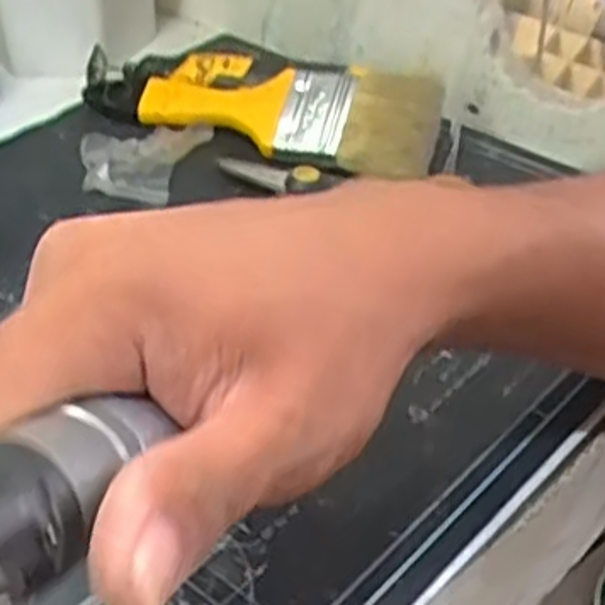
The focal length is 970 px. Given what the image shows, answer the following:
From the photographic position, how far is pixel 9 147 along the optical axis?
0.517m

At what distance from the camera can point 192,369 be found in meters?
0.207

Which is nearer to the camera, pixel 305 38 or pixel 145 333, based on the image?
pixel 145 333

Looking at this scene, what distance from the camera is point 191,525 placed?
176 millimetres

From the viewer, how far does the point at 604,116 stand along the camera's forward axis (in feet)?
1.592

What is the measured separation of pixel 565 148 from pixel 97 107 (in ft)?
0.815

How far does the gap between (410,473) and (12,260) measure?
215mm

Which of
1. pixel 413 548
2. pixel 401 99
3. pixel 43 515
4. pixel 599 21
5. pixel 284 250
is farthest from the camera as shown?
pixel 599 21

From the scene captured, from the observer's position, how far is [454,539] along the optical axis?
32.9cm

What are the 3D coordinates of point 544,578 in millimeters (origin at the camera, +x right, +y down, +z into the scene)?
(108, 123, 435)

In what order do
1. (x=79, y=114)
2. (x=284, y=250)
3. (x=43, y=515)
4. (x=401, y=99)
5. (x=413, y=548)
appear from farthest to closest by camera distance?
1. (x=79, y=114)
2. (x=401, y=99)
3. (x=413, y=548)
4. (x=284, y=250)
5. (x=43, y=515)

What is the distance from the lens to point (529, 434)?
14.51 inches

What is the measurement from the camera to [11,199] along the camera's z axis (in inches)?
18.86

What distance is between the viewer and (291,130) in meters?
0.495

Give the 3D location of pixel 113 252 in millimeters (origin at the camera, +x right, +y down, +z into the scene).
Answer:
(-41, -11, 211)

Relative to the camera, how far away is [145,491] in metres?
0.171

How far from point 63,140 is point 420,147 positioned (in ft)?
0.614

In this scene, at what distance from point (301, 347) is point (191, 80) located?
1.138 feet

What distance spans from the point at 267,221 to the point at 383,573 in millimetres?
135

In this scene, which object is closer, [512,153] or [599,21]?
[512,153]

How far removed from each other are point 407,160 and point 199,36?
214mm

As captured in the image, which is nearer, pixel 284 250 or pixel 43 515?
pixel 43 515

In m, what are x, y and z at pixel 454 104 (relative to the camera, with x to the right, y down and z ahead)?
(0.081, -0.105, 0.539)
